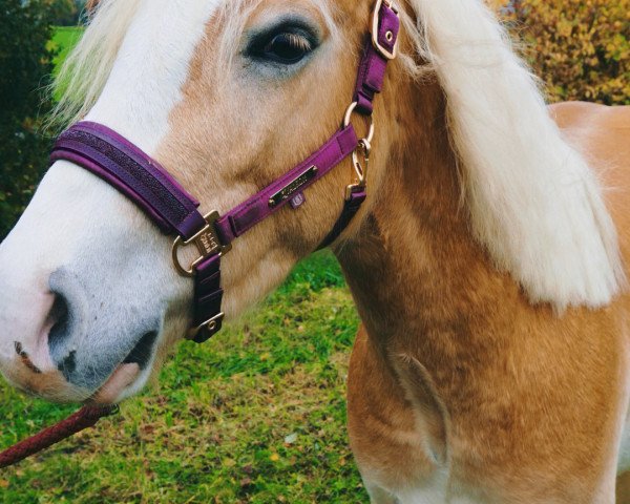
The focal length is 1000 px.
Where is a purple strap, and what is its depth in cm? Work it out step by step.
Location: (131, 175)
Edge pixels: (66, 130), (202, 227)
Size in the image = sqrt((202 - 66)^2 + (227 - 130)^2) = 167 px
Actual size ≈ 15.2 cm
Depth = focal length * actual size / size in the image = 1000 * 15.2 / 167 = 91.0 cm
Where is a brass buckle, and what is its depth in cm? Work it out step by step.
Location: (202, 245)
Edge pixels: (176, 269), (219, 215)
Size in the image = sqrt((219 - 176)^2 + (269 - 215)^2) = 69 px
Actual size ≈ 6.7 cm
Depth = focal length * actual size / size in the image = 1000 * 6.7 / 69 = 97.1 cm
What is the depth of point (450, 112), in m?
1.093
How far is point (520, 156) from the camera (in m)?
1.109
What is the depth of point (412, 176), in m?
1.126
